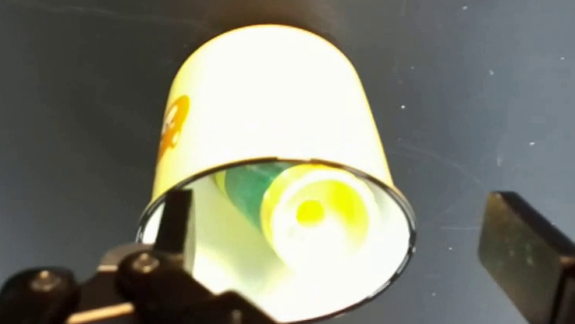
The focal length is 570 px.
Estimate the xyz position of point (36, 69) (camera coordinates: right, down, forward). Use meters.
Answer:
(-0.112, -0.041, 0.245)

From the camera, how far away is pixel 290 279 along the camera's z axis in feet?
0.80

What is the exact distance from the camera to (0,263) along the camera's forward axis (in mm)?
341

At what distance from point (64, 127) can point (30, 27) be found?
0.181 feet

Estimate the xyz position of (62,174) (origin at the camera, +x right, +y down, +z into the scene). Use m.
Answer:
(-0.118, 0.007, 0.292)

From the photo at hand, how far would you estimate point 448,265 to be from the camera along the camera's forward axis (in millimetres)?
367

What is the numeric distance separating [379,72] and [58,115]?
0.15 meters

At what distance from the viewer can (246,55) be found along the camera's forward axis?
8.57 inches

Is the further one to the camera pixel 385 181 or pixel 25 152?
pixel 25 152

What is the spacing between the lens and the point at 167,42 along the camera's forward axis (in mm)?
240

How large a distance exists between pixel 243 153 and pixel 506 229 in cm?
7.4

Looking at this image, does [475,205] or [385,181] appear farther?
[475,205]

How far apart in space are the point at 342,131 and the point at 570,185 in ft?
0.61

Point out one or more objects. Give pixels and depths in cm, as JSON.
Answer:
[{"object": "glue stick", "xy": [292, 201], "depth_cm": 16.3}, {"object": "yellow mug", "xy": [271, 97], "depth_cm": 19.5}]

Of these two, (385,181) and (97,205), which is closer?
(385,181)

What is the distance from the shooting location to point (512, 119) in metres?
0.28

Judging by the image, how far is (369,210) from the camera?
169mm

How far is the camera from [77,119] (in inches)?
10.49
